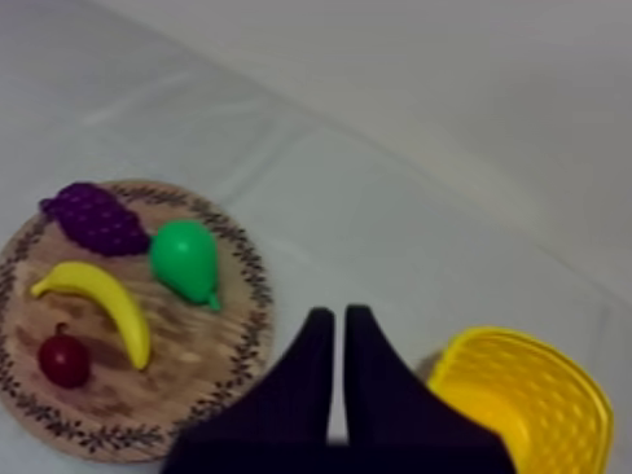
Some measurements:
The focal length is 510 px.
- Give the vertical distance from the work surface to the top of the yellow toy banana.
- 37 mm
